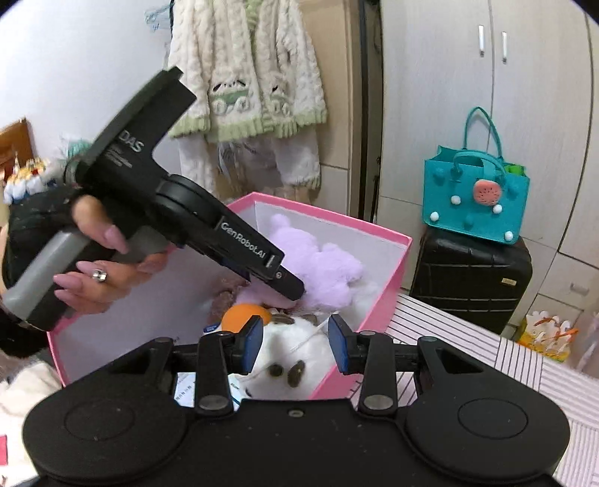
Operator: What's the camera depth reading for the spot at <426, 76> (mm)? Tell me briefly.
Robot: 643 millimeters, roughly.
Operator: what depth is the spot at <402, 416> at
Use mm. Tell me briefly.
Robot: About 53 millimeters from the camera.
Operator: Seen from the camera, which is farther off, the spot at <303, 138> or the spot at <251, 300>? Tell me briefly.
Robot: Probably the spot at <303, 138>.
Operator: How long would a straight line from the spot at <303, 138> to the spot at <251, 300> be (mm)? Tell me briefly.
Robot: Best guess: 952 millimeters.
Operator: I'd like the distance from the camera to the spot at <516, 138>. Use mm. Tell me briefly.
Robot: 575 millimeters or so.
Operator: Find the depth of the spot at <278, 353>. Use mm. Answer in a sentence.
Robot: It's 189 millimeters away.
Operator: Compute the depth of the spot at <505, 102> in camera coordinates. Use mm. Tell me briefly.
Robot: Close to 540 millimeters.
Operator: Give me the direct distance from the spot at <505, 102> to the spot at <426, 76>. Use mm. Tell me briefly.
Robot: Close to 256 millimeters.
